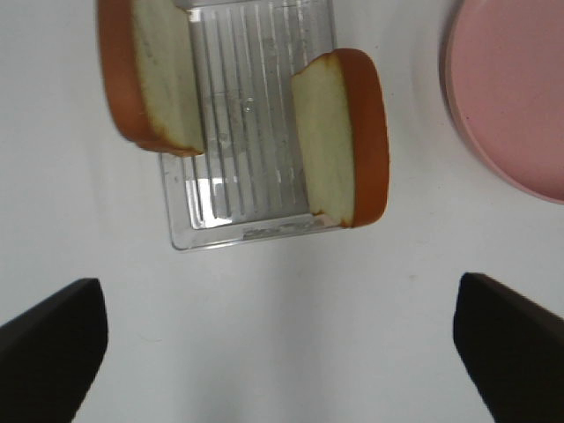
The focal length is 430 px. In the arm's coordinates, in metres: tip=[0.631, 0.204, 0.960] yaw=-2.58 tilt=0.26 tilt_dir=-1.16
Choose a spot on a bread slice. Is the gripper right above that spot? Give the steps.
Bread slice: pixel (337, 92)
Where the gripper would land: (263, 200)
Offset right in the image ≈ 0.035 m
Offset up in the image ≈ 0.073 m
Image right, in the arm's axes = (cos(yaw), sin(yaw)) = (cos(-2.58), sin(-2.58)) = (-0.846, -0.533)
Image up, in the arm's axes = (-sin(yaw), cos(yaw)) = (0.533, -0.846)
Move = offset right · image right + offset up · image up = 0.035 · (-0.846, -0.533) + 0.073 · (0.533, -0.846) = (0.009, -0.080) m
New position = tip + move = (0.631, 0.204) + (0.009, -0.080) = (0.640, 0.124) m
Distance to move = √(0.009² + (-0.080)²) = 0.081 m
Lined up (within 0.02 m)? 0.081 ≥ 0.02, so no
